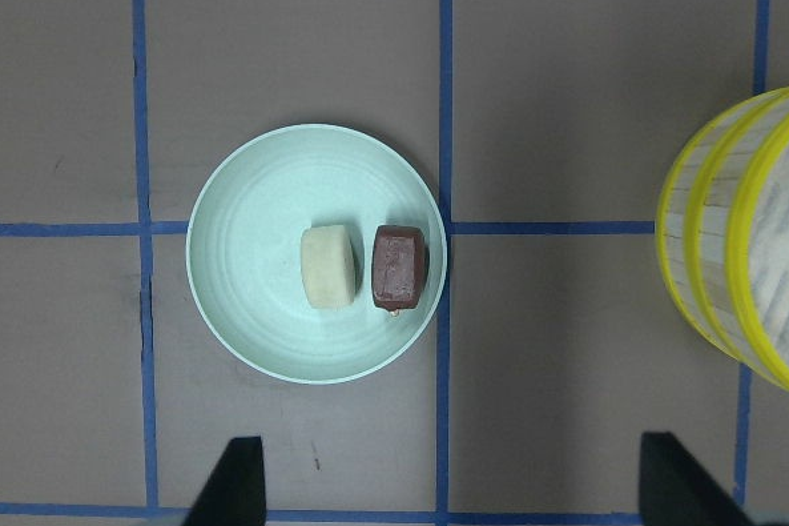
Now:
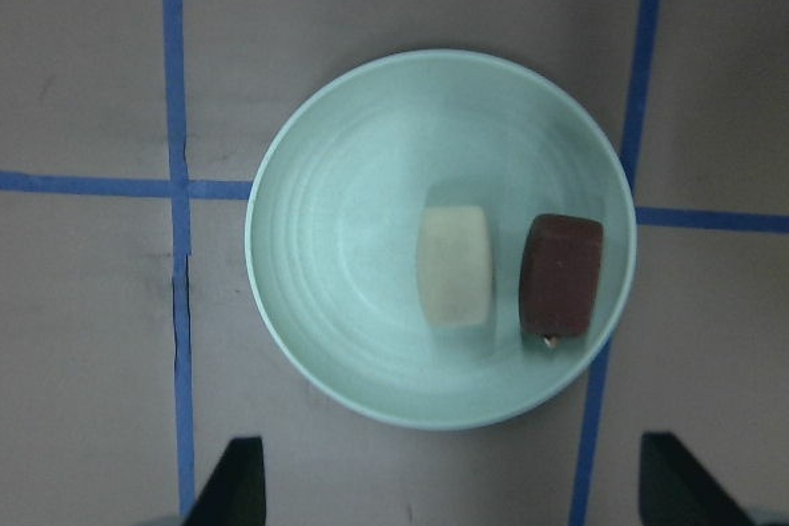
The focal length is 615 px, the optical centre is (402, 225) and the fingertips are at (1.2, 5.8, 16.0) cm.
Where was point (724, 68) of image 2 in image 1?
[500, 126]
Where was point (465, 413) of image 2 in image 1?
[347, 372]
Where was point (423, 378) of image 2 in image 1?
[317, 352]
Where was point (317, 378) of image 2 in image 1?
[242, 356]
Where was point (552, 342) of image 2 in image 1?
[397, 314]
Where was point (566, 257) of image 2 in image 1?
[396, 253]
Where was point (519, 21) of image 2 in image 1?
[364, 102]
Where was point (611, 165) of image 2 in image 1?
[425, 192]
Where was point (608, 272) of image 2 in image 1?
[434, 265]
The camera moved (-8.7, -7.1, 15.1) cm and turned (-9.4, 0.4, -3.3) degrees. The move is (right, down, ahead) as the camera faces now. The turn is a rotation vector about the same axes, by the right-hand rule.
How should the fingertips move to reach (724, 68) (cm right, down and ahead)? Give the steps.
Match in image 1: (500, 126)
Lens distortion: small
Corrected for the turn = (500, 126) rotated by (9.4, -0.4, 3.3) degrees = (508, 25)
Parallax in x = 508 - 724 = -216 px
Pixels from centre = 508 - 402 = 106 px
Depth = (focal length · move right - pixels from centre · move ahead) / parallax = (615 · (-8.7) - 106 · 15.1) / (-216) = (-5350.5 - 1600.6) / (-216) = -6951.1 / (-216) = 32.2 cm
Right of the camera = (x - centre x) · depth / focal length = (724 - 402) · 32.2 / 615 = 16.9 cm
Down from the camera = (y - centre y) · depth / focal length = (68 - 225) · 32.2 / 615 = -8.2 cm
Offset = (right, down, depth) - fingertips = (16.9, -8.2, 32.2) - (1.2, 5.8, 16.0) = (15.7, -14.0, 16.2) cm
Is that point where the fingertips would close? no
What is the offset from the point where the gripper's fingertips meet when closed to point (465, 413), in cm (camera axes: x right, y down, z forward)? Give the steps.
Match in image 1: (347, 372)
Lens distortion: small
Corrected for the turn = (347, 372) rotated by (9.4, -0.4, 3.3) degrees = (339, 265)
Parallax in y = 265 - 413 = -148 px
Pixels from centre = 265 - 225 = 40 px
Depth = (focal length · move down - pixels from centre · move ahead) / parallax = (615 · (-7.1) - 40 · 15.1) / (-148) = (-4366.5 - 604) / (-148) = -4970.5 / (-148) = 33.6 cm
Right of the camera = (x - centre x) · depth / focal length = (465 - 402) · 33.6 / 615 = 3.4 cm
Down from the camera = (y - centre y) · depth / focal length = (413 - 225) · 33.6 / 615 = 10.3 cm
Offset = (right, down, depth) - fingertips = (3.4, 10.3, 33.6) - (1.2, 5.8, 16.0) = (2.2, 4.5, 17.6) cm
Is that point where the fingertips would close? no
